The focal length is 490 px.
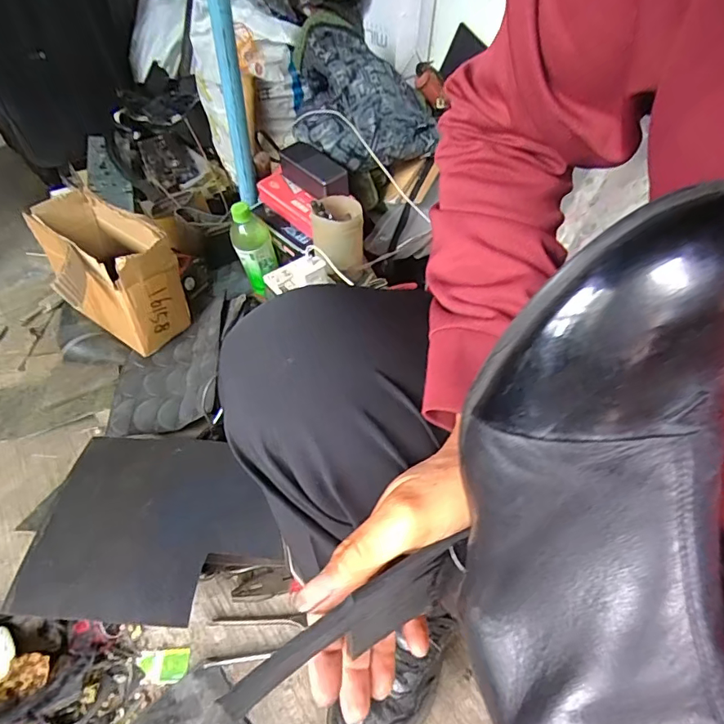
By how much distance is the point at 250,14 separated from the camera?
72.1cm

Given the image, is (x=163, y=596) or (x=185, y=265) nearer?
(x=163, y=596)

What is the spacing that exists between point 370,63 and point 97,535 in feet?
2.505

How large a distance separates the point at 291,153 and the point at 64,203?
34.9 centimetres

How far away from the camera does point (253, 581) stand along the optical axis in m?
0.616

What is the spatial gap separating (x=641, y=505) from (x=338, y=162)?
75.6cm

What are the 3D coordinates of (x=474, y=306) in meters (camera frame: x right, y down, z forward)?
(0.065, -0.032, 0.281)

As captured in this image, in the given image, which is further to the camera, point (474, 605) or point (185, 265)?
point (185, 265)

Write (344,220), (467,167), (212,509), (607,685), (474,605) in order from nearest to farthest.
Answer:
(607,685), (474,605), (467,167), (212,509), (344,220)

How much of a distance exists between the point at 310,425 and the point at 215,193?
88.9cm

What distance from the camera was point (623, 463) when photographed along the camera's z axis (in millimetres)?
147

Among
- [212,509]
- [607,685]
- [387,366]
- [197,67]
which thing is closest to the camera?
[607,685]

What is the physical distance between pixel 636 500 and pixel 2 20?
1.125 metres

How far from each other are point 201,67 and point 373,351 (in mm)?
777

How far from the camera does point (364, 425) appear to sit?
0.264m

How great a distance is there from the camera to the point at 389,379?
0.268 metres

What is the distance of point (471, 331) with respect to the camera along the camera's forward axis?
0.882ft

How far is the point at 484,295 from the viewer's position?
0.932 feet

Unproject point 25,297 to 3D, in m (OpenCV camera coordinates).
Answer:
(-0.613, -0.119, 0.909)

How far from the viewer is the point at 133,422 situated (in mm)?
722

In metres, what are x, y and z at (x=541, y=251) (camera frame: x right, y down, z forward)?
(0.106, -0.066, 0.289)

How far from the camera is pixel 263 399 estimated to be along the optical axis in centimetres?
26.0

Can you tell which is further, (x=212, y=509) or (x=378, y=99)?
(x=378, y=99)
